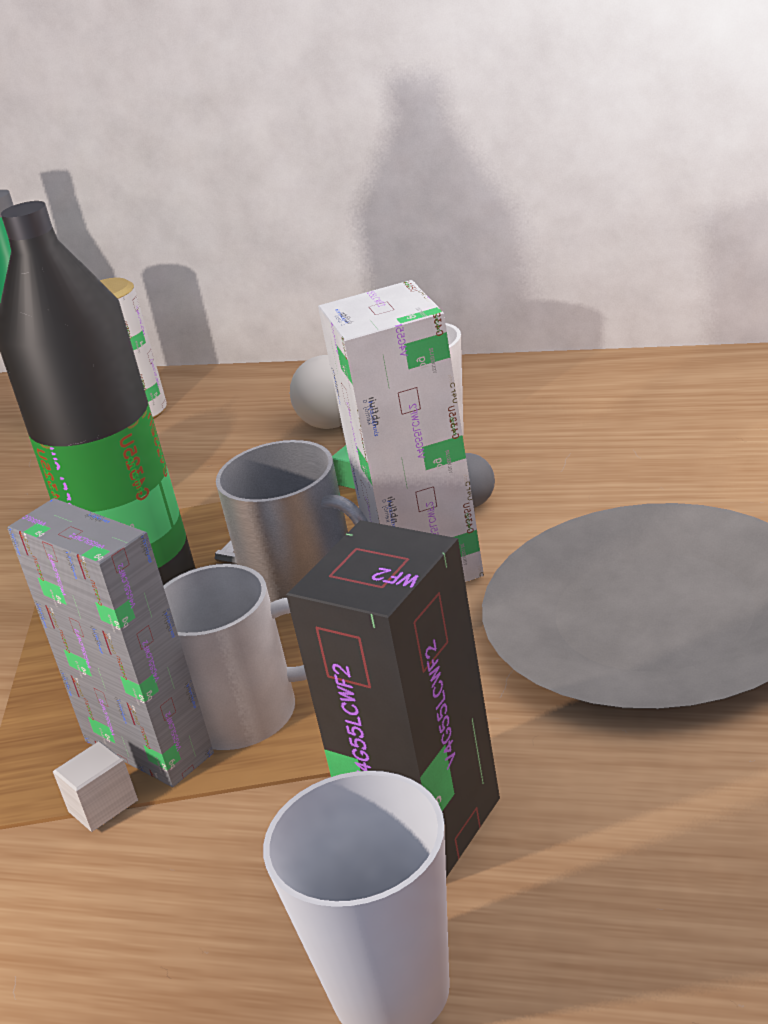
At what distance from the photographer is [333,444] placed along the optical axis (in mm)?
1217

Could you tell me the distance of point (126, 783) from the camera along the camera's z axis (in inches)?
33.11

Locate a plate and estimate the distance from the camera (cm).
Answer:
(637, 606), 93.6 cm

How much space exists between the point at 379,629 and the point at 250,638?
7.77 inches

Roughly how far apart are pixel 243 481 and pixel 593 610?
0.280 m

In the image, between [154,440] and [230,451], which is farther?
[230,451]

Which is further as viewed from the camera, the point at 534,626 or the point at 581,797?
the point at 534,626

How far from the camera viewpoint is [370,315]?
90.3cm

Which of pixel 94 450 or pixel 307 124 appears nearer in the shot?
pixel 94 450

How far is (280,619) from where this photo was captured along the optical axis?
0.995 metres

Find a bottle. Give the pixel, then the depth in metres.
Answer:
(83, 389), 0.922 metres

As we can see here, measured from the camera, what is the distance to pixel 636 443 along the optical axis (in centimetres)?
113.1

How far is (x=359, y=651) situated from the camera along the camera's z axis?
2.248 ft

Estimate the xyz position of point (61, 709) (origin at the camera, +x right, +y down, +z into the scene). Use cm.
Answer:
(-22.5, 13.8, 94.6)

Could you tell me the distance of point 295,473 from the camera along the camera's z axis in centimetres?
103.6

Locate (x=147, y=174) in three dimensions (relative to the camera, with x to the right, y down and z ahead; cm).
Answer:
(-22.8, -32.5, 130.9)

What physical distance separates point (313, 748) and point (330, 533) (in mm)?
180

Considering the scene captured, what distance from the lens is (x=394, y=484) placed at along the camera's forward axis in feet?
3.080

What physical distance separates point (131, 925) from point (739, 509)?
0.538 metres
